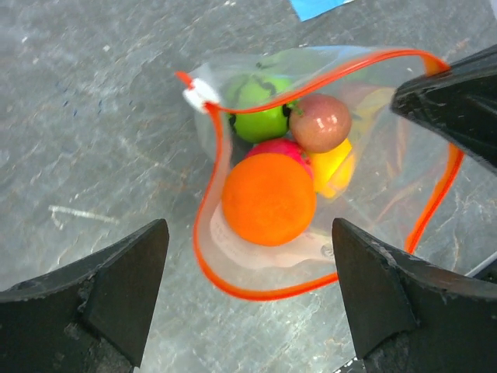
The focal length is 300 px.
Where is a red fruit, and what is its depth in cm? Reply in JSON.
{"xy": [320, 120], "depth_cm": 28.7}
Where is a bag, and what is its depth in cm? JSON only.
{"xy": [396, 174], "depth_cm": 44.0}
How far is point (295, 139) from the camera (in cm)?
31.0
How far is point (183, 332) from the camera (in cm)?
33.8
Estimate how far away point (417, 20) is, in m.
0.477
